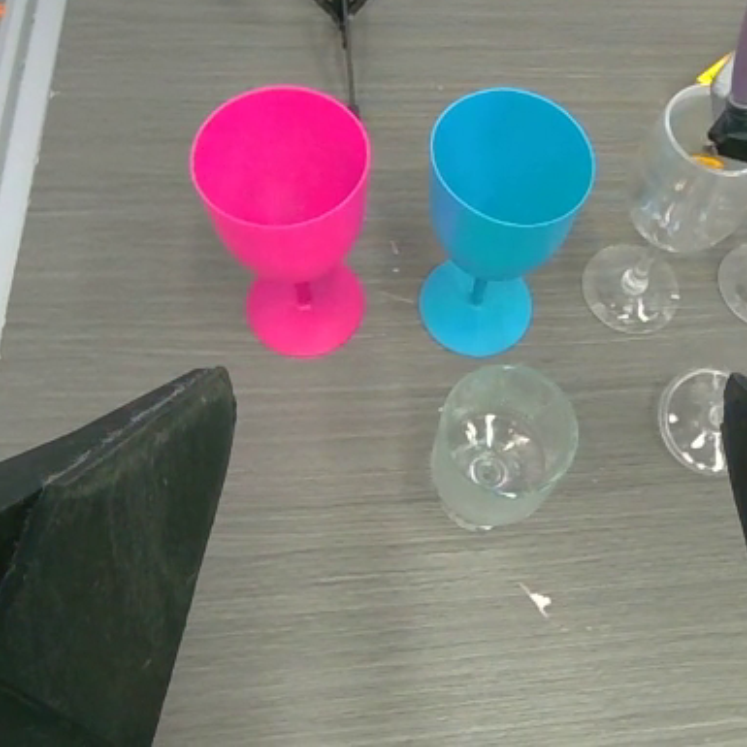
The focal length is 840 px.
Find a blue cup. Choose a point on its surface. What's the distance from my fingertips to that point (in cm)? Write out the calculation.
Where the fingertips would meet: at (472, 387), depth ≈ 14.9 cm
Blue cup: at (511, 154), depth ≈ 46.6 cm
Ahead = object depth − fingertip depth = 46.6 − 14.9 = 31.7 cm
Right of the fingertips ≈ 1.4 cm
Down from the fingertips ≈ -9.0 cm
Straight-line distance = √(ahead² + right² + down²) = √(31.7² + 1.4² + (-9.0)²) = 33.0 cm
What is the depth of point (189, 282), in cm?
54.5
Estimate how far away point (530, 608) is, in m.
0.476
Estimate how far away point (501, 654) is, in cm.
46.3
